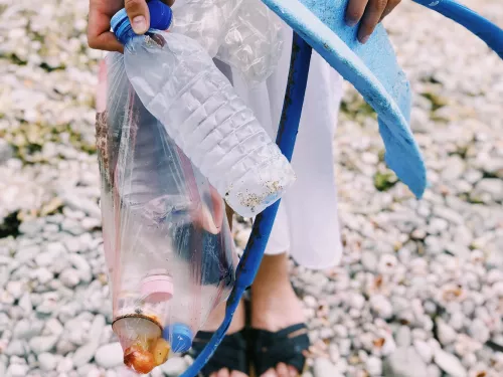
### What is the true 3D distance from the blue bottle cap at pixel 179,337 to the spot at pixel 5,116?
Somewhere around 78.0 centimetres.

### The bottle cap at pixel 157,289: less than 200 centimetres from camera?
Yes

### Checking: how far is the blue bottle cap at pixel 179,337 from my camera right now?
79.4 centimetres, roughly.

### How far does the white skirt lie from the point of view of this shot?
Depth: 104.2 centimetres.

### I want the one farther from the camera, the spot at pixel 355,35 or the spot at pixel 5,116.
It would be the spot at pixel 5,116.

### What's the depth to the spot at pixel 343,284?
Approximately 125.7 centimetres.

